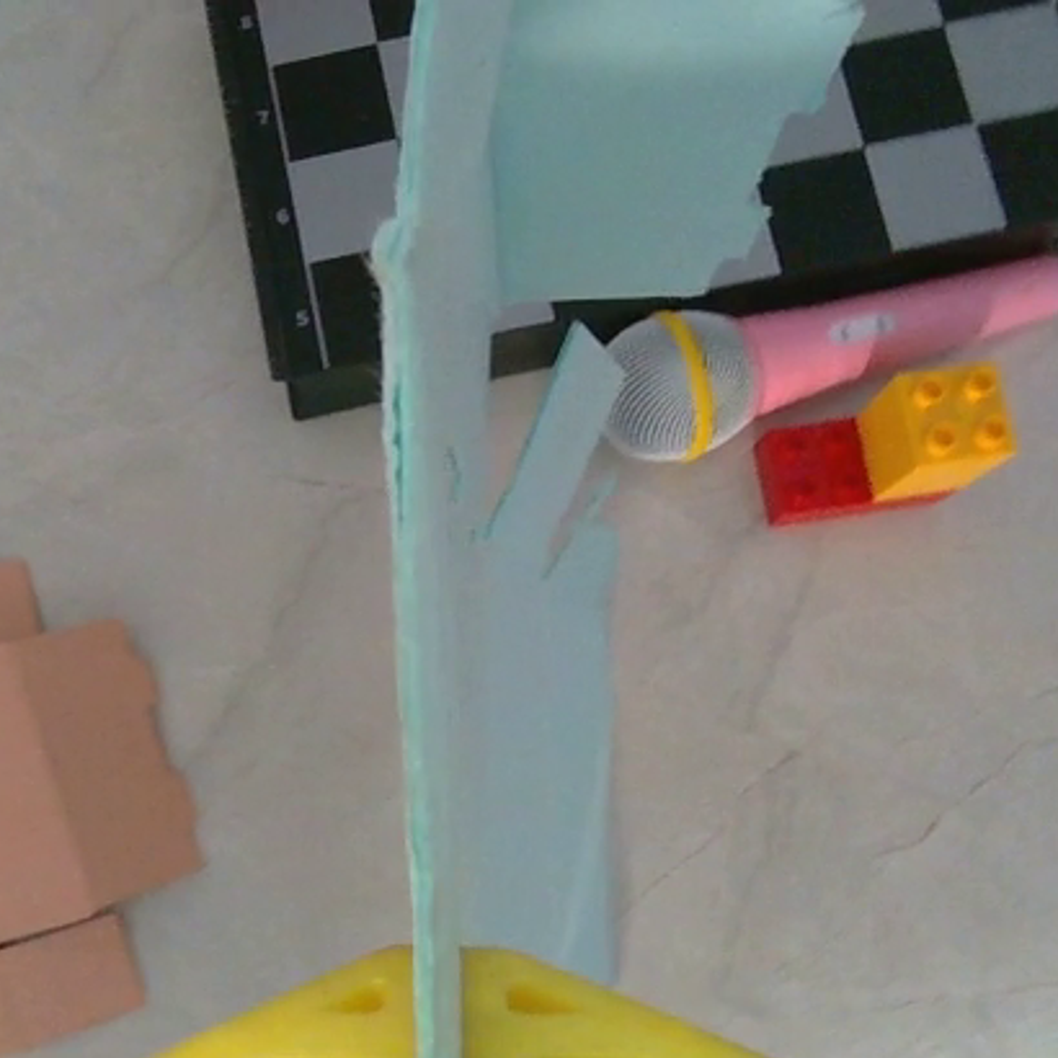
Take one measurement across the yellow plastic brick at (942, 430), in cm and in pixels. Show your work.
Physical size ≈ 4.5 cm
Opposite edges: (865, 446), (1006, 417)
Size in pixels = sqrt((1006 - 865)^2 + (446 - 417)^2) = 144 px
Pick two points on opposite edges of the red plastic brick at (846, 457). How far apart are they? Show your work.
Physical size ≈ 3.3 cm
Opposite edges: (841, 422), (855, 513)
Size in pixels = sqrt((855 - 841)^2 + (513 - 422)^2) = 92 px
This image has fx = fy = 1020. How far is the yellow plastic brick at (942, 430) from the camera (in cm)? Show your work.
Depth = focal length * physical size / size in pixels = 1020 * 4.5 / 144 = 31.9 cm
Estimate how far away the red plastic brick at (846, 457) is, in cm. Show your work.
Depth = focal length * physical size / size in pixels = 1020 * 3.3 / 92 = 36.6 cm
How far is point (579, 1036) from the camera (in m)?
0.073
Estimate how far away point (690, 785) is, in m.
0.361
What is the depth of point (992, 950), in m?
0.348
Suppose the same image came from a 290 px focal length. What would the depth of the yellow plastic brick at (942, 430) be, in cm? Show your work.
Depth = focal length * physical size / size in pixels = 290 * 4.5 / 144 = 9.1 cm
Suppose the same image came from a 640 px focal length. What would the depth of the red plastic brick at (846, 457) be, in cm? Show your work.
Depth = focal length * physical size / size in pixels = 640 * 3.3 / 92 = 23.0 cm
